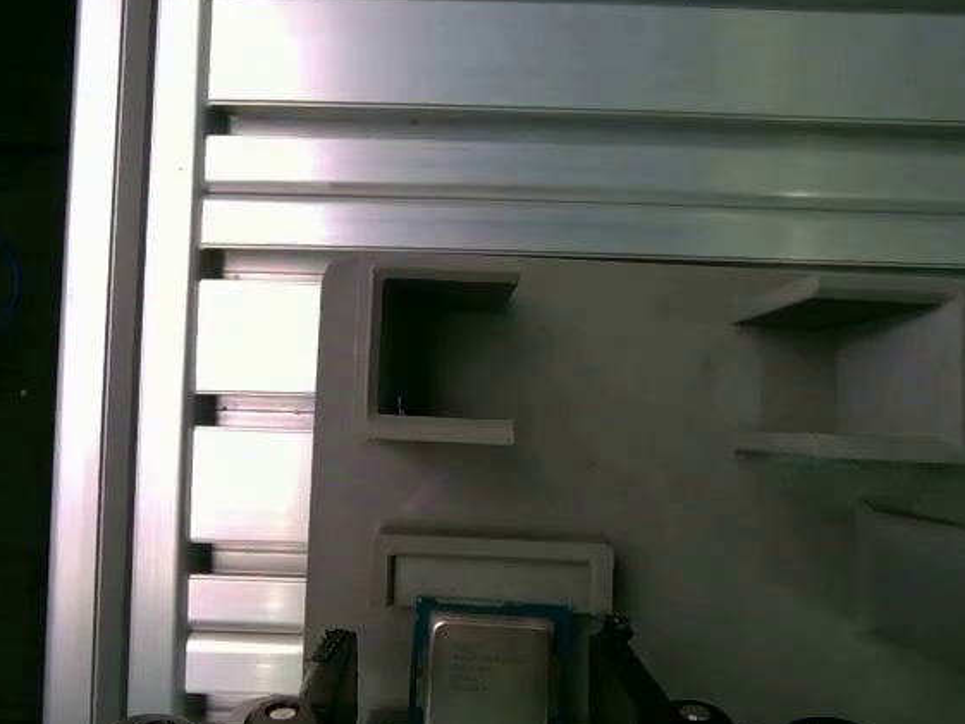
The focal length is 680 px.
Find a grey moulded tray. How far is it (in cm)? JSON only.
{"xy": [866, 360], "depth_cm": 16.2}
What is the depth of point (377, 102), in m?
0.188
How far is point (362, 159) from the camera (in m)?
0.188
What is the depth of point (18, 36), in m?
1.067
